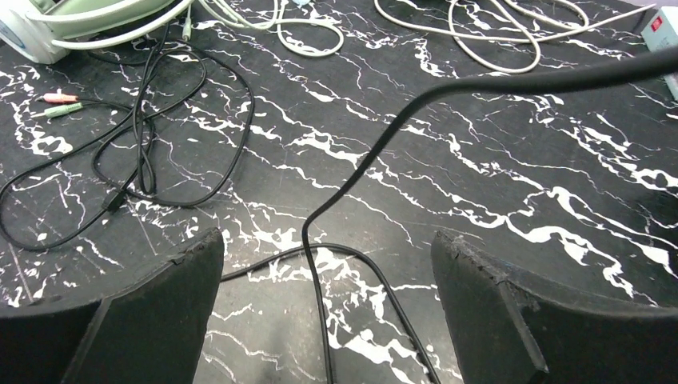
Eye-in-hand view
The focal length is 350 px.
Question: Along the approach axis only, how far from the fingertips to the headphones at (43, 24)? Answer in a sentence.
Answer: Depth-wise, along the approach, the headphones at (43, 24) lies in front of the fingers by 245 millimeters.

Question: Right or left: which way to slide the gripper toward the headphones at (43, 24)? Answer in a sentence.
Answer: To grasp the headphones at (43, 24), the jaws have to slide left.

